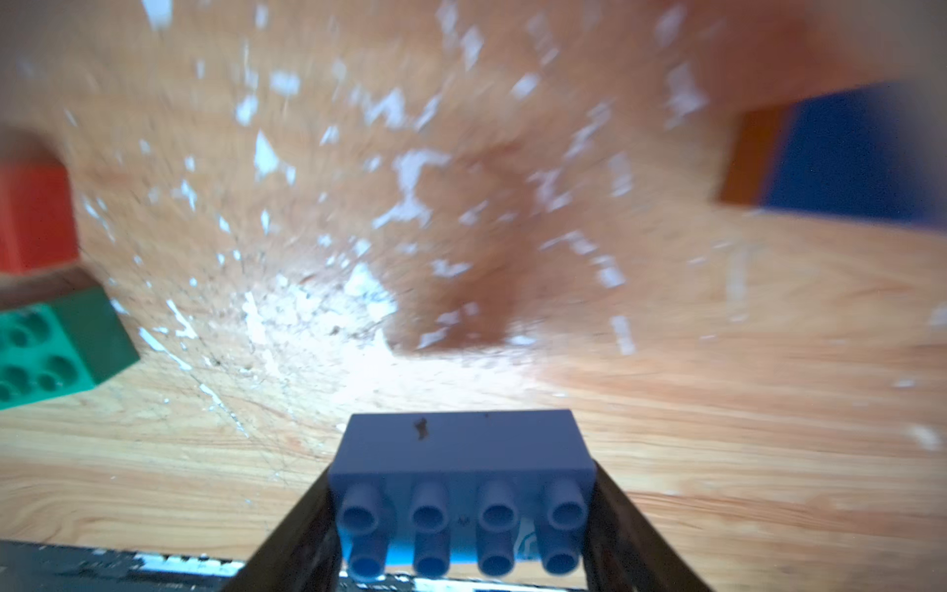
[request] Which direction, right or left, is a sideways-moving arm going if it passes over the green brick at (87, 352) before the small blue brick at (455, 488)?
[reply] right
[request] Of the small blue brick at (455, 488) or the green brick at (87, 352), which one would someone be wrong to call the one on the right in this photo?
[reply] the green brick
